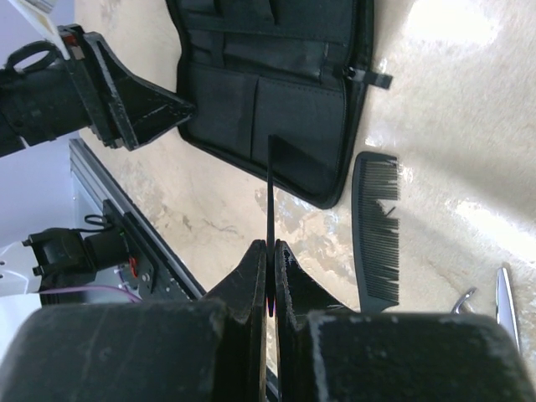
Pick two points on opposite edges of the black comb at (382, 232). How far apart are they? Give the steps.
Real size ≈ 3.5 cm
Edge pixels: (353, 232), (398, 232)
Apparent size = 398 - 353 = 45 px
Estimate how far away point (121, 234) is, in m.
0.568
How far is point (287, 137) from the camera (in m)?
0.273
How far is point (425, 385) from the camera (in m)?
0.029
